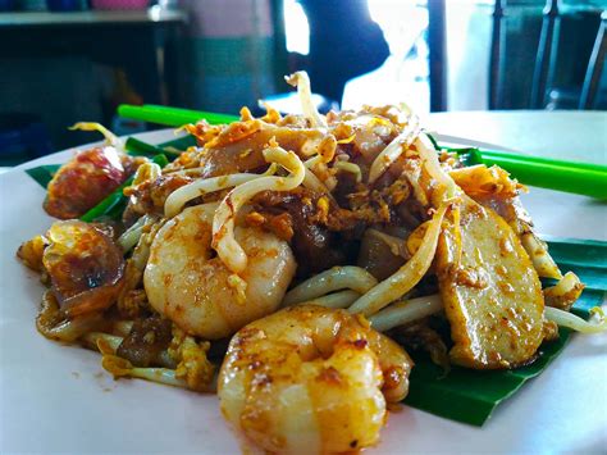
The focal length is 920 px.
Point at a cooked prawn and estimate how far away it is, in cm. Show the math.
Location: (209, 278)
Opposite edges: (145, 269), (290, 282)
Size in pixels = √((290 − 145)² + (282 − 269)²) = 146 px
Physical size ≈ 3.7 cm
Distance from the camera = focal length × physical size ÷ size in pixels = 920 × 3.7 ÷ 146 = 23.3 cm
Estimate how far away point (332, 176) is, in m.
0.256
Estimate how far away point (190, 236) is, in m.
0.242
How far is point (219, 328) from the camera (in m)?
0.233
